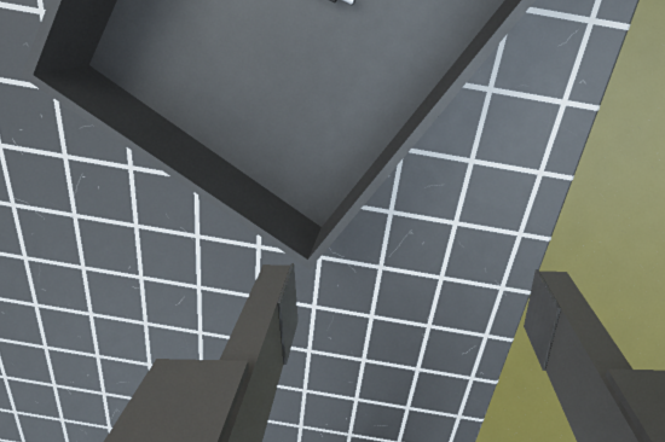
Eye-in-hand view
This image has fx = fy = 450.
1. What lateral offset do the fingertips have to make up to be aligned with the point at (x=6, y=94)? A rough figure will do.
Probably 29 cm left.
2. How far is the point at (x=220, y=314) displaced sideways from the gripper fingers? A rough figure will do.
16 cm left, roughly.
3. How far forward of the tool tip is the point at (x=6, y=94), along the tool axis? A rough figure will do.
Still 24 cm.
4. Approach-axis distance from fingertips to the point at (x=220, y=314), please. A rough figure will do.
23 cm along the approach axis.
